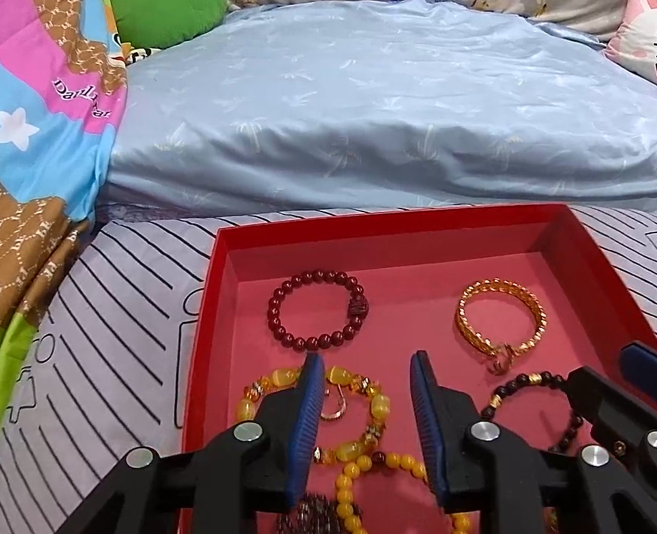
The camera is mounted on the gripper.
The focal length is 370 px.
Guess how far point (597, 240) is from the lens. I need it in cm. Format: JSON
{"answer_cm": 25.7}
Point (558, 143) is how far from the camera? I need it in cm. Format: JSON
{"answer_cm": 33.3}
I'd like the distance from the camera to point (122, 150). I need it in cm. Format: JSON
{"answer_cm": 35.2}
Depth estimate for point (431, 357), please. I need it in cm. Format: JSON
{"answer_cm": 20.4}
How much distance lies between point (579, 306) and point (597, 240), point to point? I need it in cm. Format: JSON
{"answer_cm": 9.4}
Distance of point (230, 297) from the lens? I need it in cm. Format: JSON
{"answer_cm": 22.8}
